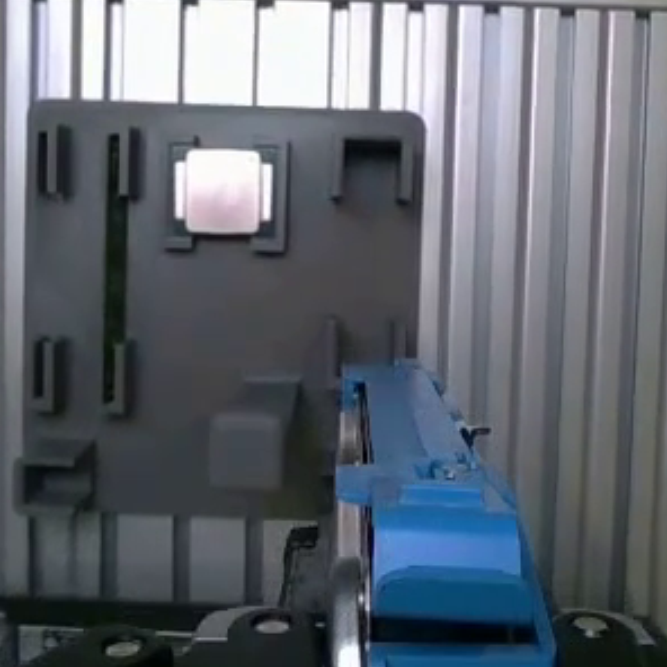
Would the grey slotted plastic fixture plate at pixel (226, 309) have to move leftward in the picture to reach its centre?
=> no
Panning which way, left or right, would be sensible if you want the small square silver chip at pixel (226, 192) centred in the shot?
=> left
A crop window starts centred on the image; to bring it closer to the small square silver chip at pixel (226, 192), should it slide left or right?
=> left
If this photo were printed on thin paper and viewed from the back against a light, which side would the grey slotted plastic fixture plate at pixel (226, 309) be on, left or right?
=> right
